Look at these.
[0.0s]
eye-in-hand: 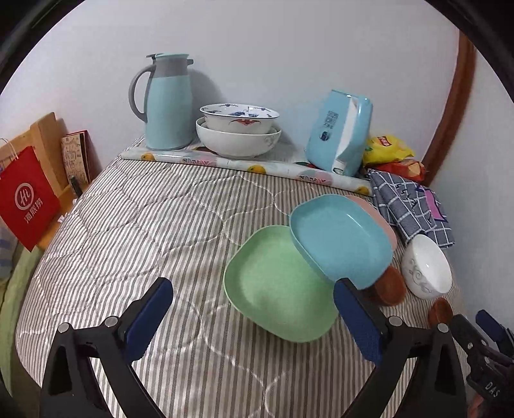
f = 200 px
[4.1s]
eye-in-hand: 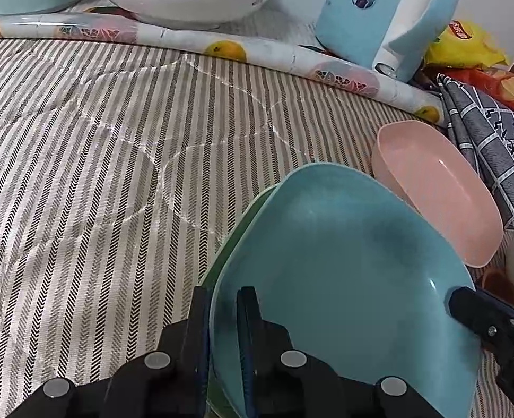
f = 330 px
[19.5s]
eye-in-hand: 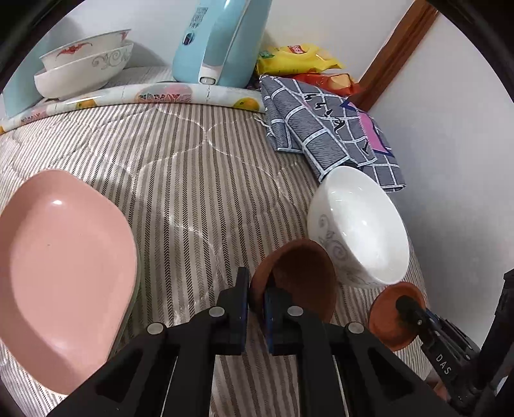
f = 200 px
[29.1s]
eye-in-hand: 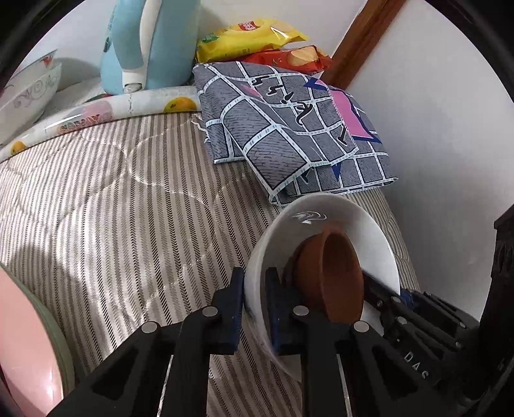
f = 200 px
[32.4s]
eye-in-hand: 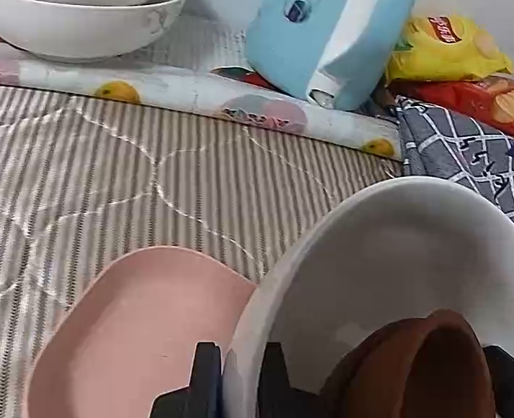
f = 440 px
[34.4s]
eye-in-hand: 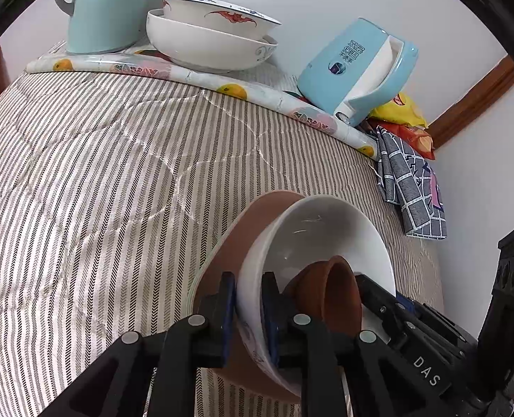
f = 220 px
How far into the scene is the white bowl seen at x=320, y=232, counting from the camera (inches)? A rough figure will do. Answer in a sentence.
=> Measured from the camera, the white bowl seen at x=320, y=232 is 6 inches away.
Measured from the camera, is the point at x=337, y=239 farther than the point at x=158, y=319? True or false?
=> true
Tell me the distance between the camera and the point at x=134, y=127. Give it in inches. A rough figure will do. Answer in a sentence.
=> In camera coordinates, the point at x=134, y=127 has a depth of 7 inches.
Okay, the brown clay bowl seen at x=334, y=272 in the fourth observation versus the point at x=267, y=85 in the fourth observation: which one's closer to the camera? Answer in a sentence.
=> From the camera's viewpoint, the closer of the brown clay bowl seen at x=334, y=272 in the fourth observation and the point at x=267, y=85 in the fourth observation is the brown clay bowl seen at x=334, y=272 in the fourth observation.
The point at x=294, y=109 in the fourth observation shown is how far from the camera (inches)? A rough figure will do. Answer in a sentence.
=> The photo places the point at x=294, y=109 in the fourth observation shown at a depth of 8 inches.
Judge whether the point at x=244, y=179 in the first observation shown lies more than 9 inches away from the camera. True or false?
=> true
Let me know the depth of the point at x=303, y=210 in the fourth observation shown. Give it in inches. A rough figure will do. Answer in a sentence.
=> The distance between the lens and the point at x=303, y=210 in the fourth observation shown is 5 inches.
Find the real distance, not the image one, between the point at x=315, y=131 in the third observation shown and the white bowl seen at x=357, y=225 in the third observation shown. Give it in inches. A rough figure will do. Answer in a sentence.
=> distance from the point at x=315, y=131 in the third observation shown to the white bowl seen at x=357, y=225 in the third observation shown is roughly 5 inches
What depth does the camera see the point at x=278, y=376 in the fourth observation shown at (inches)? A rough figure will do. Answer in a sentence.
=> The point at x=278, y=376 in the fourth observation shown sits 5 inches from the camera.
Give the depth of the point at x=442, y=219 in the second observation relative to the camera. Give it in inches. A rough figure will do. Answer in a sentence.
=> The point at x=442, y=219 in the second observation lies at roughly 10 inches from the camera.
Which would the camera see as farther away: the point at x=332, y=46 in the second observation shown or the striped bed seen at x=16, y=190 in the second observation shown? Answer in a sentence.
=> Between the point at x=332, y=46 in the second observation shown and the striped bed seen at x=16, y=190 in the second observation shown, the object deeper in the scene is the point at x=332, y=46 in the second observation shown.
